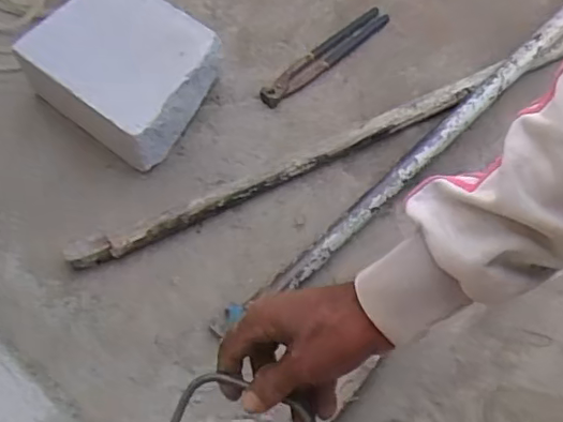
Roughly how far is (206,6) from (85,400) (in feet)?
2.060

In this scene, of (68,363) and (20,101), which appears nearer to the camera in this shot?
(68,363)

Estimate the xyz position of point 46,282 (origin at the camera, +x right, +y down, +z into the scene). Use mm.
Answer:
(-307, 93, 806)

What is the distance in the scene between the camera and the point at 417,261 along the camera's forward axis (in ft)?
1.261

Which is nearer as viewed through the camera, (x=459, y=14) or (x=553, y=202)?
(x=553, y=202)

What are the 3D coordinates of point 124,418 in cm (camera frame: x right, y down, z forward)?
(-18.7, 24.7, 74.1)

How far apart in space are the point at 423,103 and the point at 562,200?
55.6 centimetres

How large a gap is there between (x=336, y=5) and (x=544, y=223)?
73.0 centimetres

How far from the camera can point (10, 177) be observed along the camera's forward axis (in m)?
0.867

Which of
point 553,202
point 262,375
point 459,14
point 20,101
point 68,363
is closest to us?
point 553,202

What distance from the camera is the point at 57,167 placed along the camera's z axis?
2.898 ft

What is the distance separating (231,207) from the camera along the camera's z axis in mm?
834

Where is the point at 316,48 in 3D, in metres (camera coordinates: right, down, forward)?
(0.054, -0.250, 0.957)

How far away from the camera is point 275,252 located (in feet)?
2.673

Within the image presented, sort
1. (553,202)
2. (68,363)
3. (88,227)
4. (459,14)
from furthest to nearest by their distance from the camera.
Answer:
(459,14), (88,227), (68,363), (553,202)

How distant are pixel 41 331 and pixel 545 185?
0.633 metres

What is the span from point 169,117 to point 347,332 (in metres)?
0.511

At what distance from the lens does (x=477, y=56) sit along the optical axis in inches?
38.85

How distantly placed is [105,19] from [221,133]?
0.221 m

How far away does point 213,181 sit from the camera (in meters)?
0.866

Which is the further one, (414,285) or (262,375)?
(262,375)

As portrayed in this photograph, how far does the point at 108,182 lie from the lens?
87.1 cm

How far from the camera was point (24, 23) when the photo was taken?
3.208 feet
